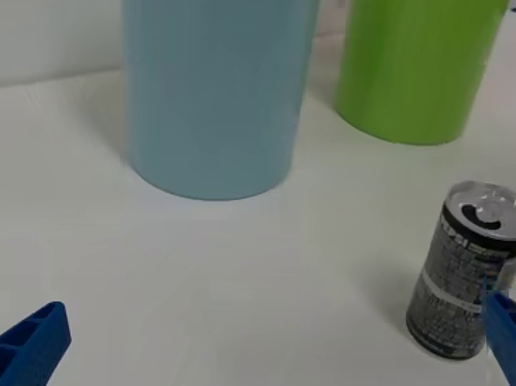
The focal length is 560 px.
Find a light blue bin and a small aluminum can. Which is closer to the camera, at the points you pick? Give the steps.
Light blue bin: at (220, 37), depth ≈ 38.3 cm
Small aluminum can: at (468, 269), depth ≈ 31.1 cm
Depths: 31.1 < 38.3
Answer: small aluminum can
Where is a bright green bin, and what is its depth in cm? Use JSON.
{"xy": [427, 17], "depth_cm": 51.3}
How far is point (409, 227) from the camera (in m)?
0.461
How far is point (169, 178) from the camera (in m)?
0.459
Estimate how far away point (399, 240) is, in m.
0.445
